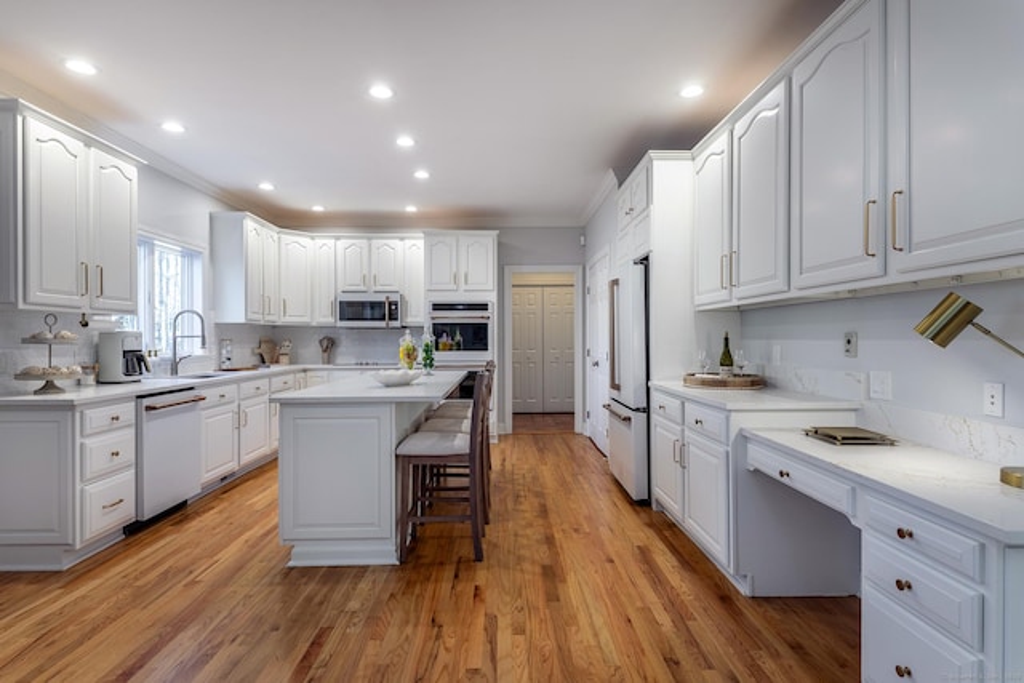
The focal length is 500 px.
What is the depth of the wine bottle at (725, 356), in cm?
309.0
